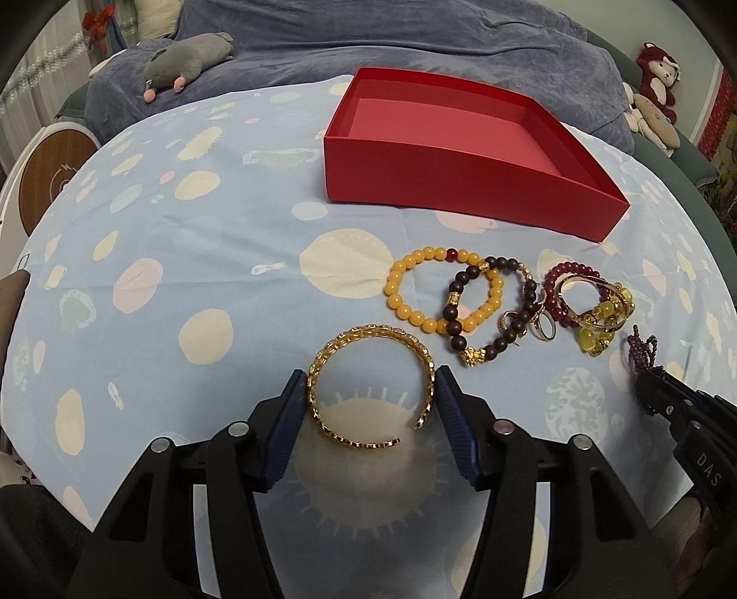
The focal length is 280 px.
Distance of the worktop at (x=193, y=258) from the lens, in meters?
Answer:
0.160 m
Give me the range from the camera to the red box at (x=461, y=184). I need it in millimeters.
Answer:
166 mm
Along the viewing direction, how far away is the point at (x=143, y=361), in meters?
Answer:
0.122 m
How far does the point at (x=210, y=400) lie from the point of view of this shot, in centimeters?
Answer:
11.7 cm
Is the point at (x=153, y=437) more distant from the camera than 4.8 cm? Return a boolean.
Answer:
true
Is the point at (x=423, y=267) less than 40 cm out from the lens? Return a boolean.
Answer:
true
